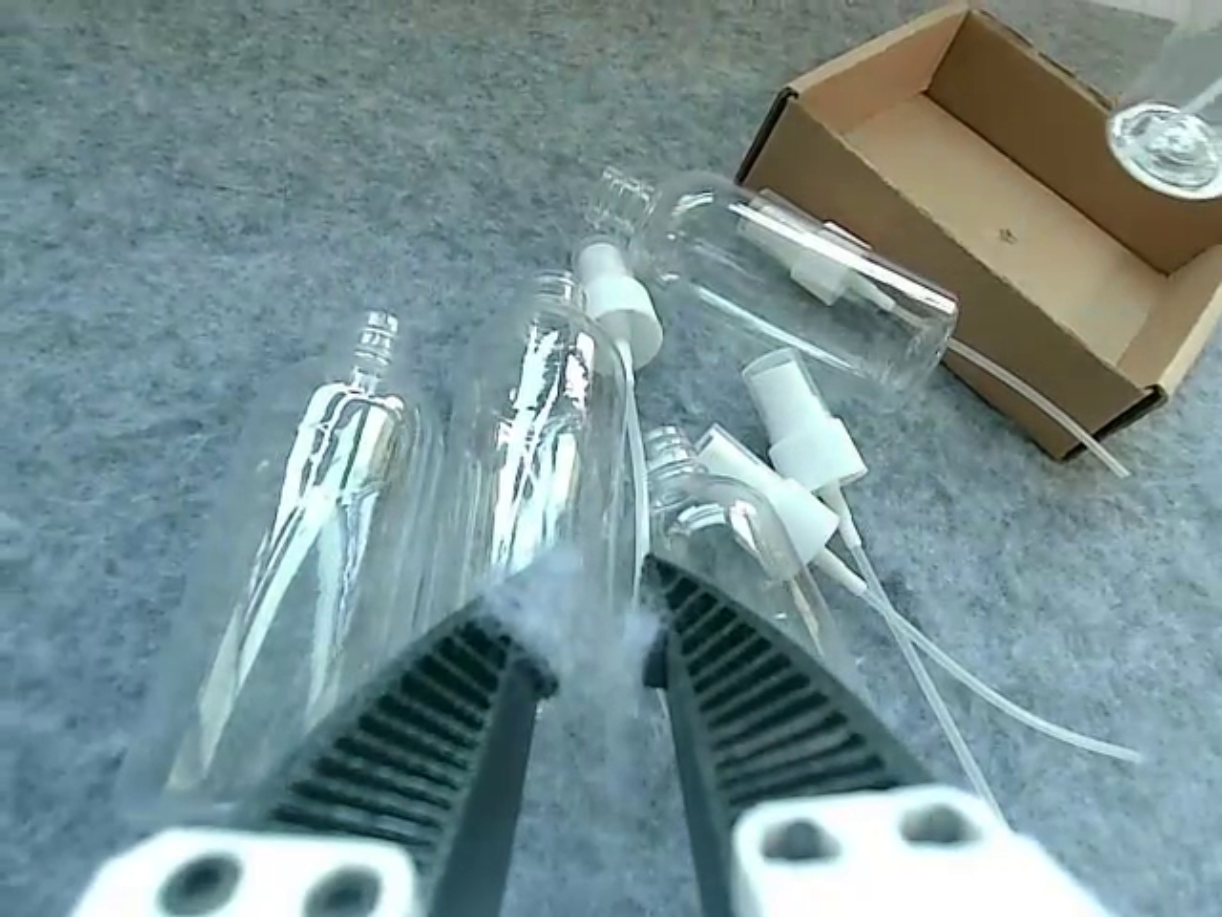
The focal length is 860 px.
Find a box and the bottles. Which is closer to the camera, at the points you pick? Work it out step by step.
Box: at (898, 146), depth ≈ 36.6 cm
Bottles: at (539, 428), depth ≈ 18.9 cm
Comparison: 18.9 < 36.6
Closer to the camera: bottles
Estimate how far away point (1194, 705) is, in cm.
24.8
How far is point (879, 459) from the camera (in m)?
0.263
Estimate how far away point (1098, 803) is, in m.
0.221
